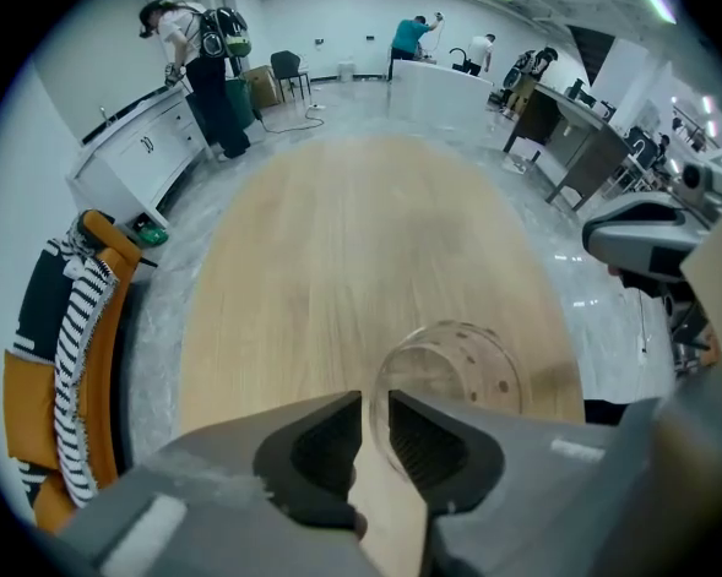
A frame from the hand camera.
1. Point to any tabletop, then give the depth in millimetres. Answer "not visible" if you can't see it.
x=345, y=248, 213 mm
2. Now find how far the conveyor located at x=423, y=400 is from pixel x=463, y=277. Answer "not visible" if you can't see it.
not visible
